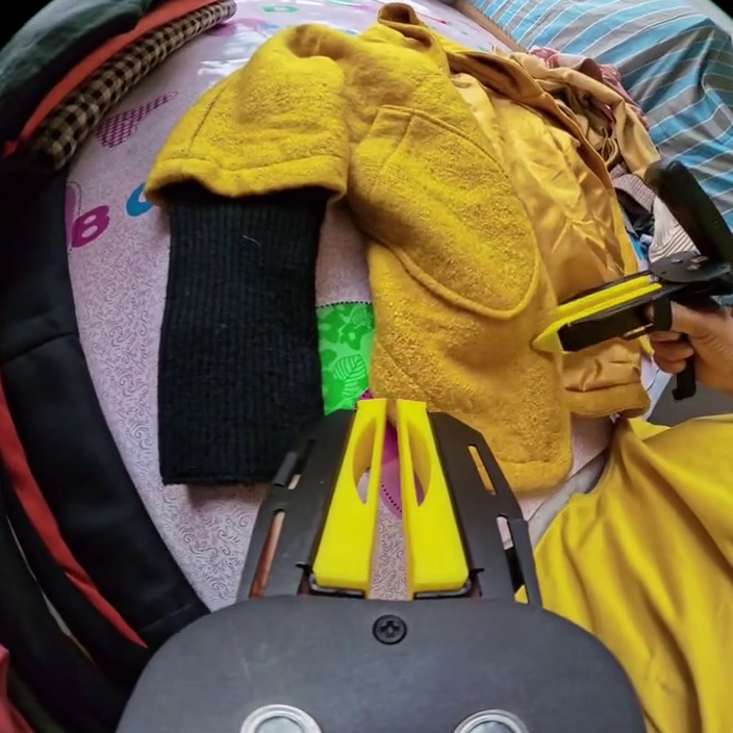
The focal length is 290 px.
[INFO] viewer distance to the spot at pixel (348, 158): 201 mm
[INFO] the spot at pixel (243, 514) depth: 165 mm
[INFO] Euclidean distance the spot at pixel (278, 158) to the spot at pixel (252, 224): 59 mm
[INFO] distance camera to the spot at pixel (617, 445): 270 mm
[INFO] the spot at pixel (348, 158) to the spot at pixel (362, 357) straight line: 158 mm
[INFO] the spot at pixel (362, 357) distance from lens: 226 mm
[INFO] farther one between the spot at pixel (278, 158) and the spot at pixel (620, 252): The spot at pixel (620, 252)
